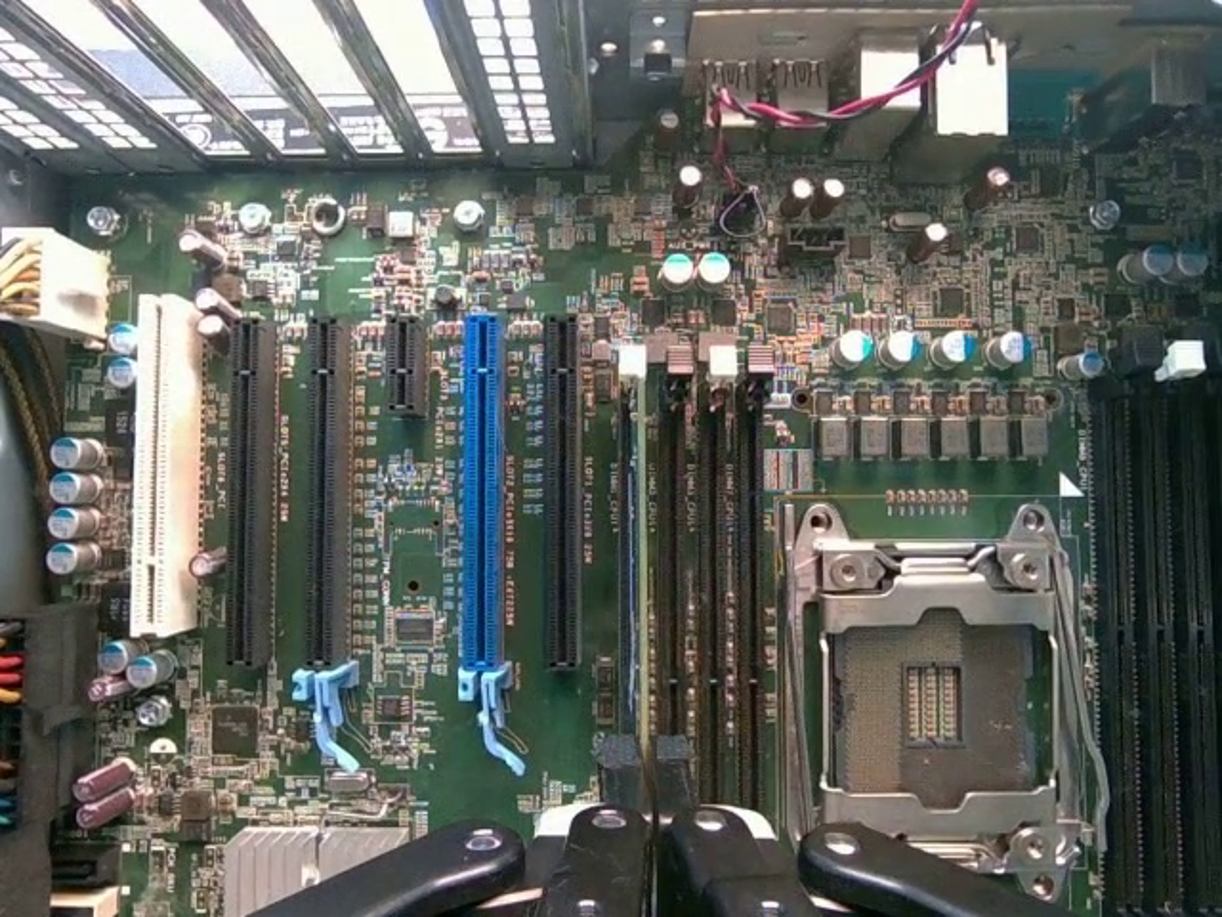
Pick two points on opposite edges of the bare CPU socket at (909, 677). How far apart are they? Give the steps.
Physical span ~ 6.9 cm
Edges: (789, 677), (1054, 677)
Span in pixels = 1054 - 789 = 265 px
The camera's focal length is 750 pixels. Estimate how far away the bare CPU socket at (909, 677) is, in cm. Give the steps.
Depth = focal length * physical span / span in pixels = 750 * 6.9 / 265 = 19.5 cm
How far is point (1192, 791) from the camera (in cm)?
19.1
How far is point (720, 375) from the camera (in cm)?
18.2
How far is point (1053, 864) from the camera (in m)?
0.189
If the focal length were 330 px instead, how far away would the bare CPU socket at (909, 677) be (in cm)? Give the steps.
Depth = focal length * physical span / span in pixels = 330 * 6.9 / 265 = 8.6 cm
